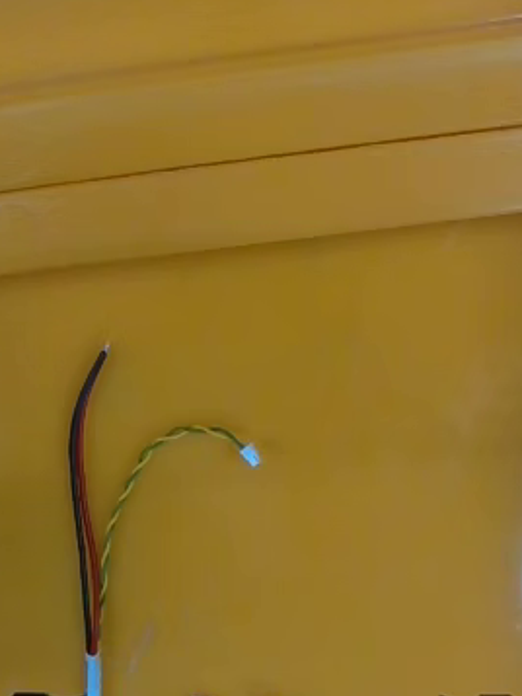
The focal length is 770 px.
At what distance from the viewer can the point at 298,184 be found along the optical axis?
13.9 cm

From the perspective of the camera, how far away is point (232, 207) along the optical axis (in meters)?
0.140

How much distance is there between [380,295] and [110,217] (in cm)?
9.4

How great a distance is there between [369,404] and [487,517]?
5.3 centimetres

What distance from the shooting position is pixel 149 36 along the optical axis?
19.0cm

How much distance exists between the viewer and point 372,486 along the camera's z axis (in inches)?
9.09

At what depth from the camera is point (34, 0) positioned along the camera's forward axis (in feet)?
0.614

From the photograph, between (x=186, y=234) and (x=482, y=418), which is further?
(x=482, y=418)

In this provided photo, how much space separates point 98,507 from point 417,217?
141mm

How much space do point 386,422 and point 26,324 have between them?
4.18 inches

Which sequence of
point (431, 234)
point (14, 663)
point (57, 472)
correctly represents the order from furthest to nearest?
point (14, 663), point (57, 472), point (431, 234)

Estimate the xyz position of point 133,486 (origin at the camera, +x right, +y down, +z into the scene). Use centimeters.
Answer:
(-3.8, 4.1, 23.1)

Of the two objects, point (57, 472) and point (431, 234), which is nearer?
point (431, 234)

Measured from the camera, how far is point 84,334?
215mm

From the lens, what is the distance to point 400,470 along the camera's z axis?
0.752ft

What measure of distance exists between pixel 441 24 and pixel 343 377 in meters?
0.096

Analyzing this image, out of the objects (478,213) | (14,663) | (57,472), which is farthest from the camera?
(14,663)

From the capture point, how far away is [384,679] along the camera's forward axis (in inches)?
10.02

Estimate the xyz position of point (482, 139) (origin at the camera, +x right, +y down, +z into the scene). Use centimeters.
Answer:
(3.9, -3.7, 13.6)

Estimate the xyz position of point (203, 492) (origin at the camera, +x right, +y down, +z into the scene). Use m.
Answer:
(-0.017, 0.043, 0.232)

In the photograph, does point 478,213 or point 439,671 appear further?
point 439,671

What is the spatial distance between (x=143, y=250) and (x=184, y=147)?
0.067 feet

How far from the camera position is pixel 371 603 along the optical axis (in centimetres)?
24.4
